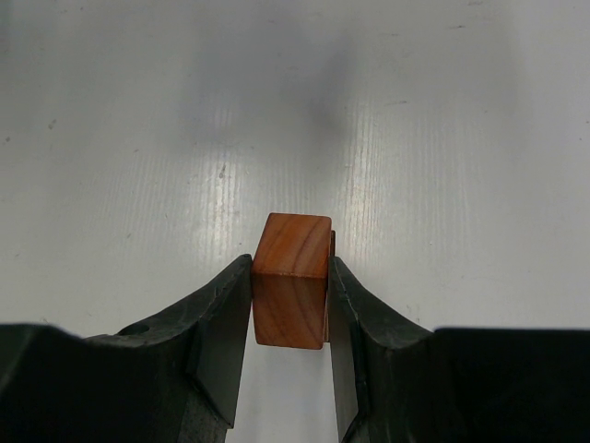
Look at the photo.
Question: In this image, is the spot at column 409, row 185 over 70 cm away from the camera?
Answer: No

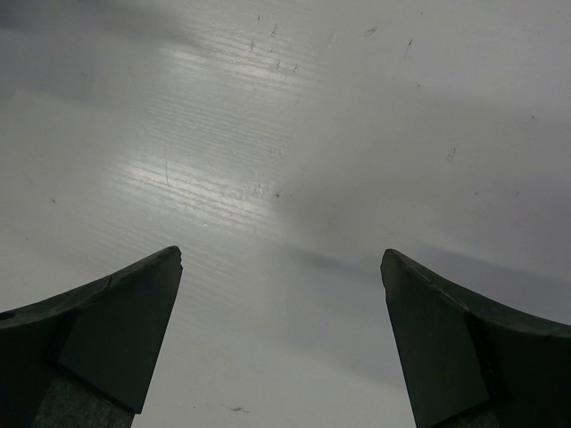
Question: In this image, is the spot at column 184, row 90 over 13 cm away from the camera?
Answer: Yes

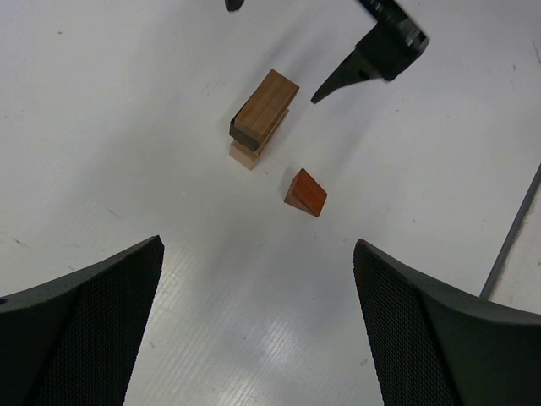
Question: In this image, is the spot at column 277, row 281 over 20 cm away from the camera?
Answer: Yes

